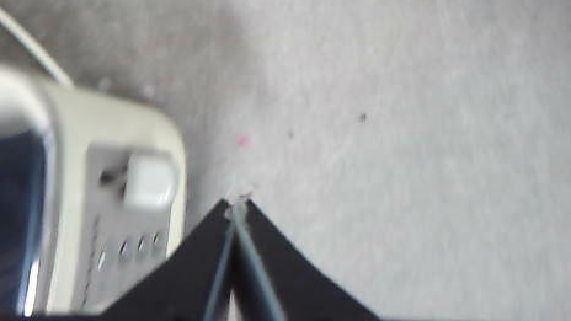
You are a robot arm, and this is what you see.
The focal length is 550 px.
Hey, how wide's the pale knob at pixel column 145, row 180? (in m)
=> 0.028
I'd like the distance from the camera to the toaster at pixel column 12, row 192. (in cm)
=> 25.1
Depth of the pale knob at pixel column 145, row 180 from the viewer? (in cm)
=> 30.1
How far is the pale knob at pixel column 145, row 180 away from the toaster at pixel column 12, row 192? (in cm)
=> 7.1
